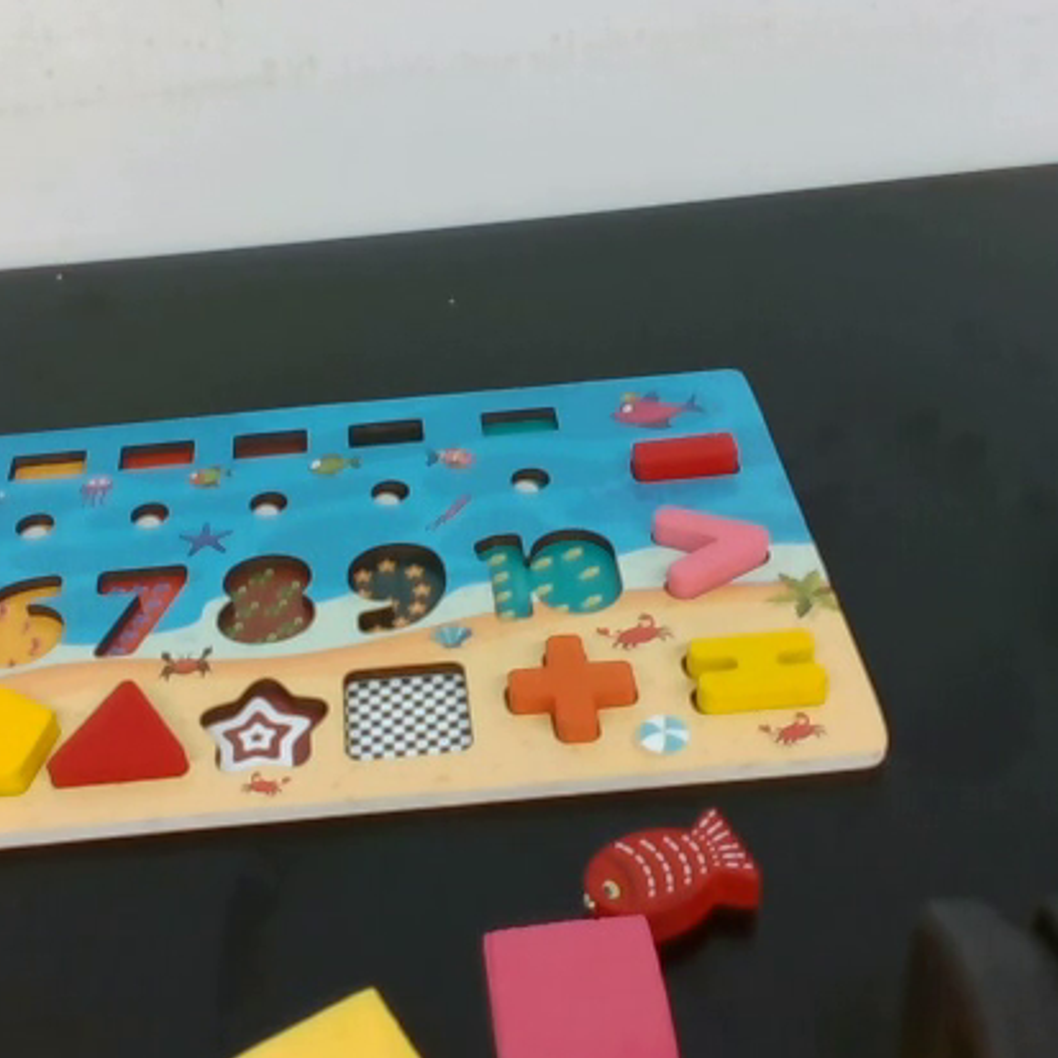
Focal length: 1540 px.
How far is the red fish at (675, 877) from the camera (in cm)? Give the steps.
Physical size ≈ 4.5 cm
Opposite edges: (591, 909), (747, 851)
Size in pixels = √((747 − 591)² + (909 − 851)²) = 166 px
Distance = focal length × physical size ÷ size in pixels = 1540 × 4.5 ÷ 166 = 41.7 cm
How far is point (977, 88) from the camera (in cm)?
65.8
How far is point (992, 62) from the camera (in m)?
0.65
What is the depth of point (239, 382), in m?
0.59
